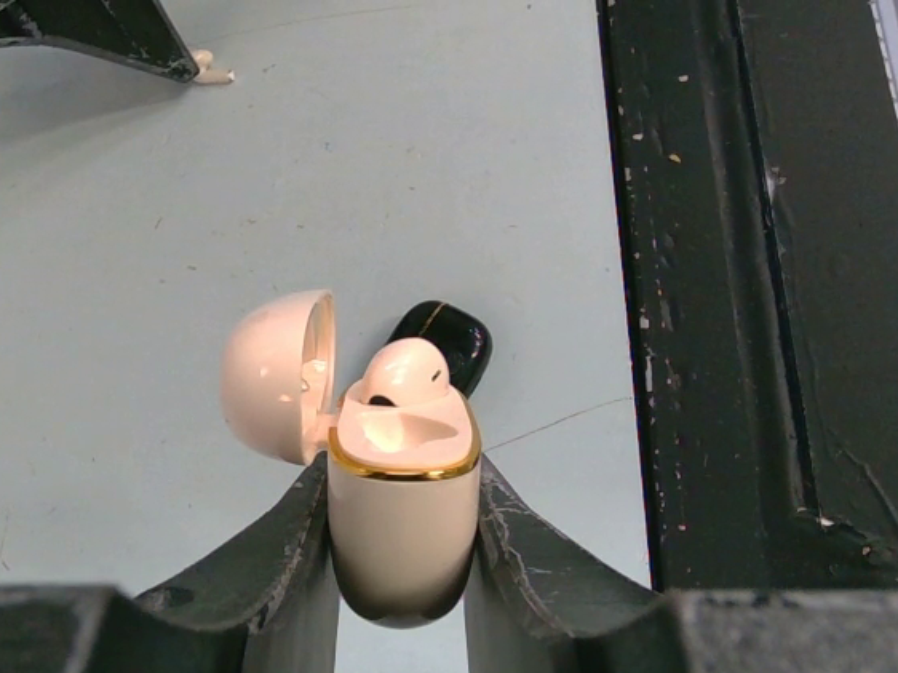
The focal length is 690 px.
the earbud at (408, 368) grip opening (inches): 0.6
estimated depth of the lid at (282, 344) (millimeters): 92
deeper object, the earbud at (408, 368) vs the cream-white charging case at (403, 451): earbud
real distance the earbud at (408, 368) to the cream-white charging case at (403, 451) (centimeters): 2.4
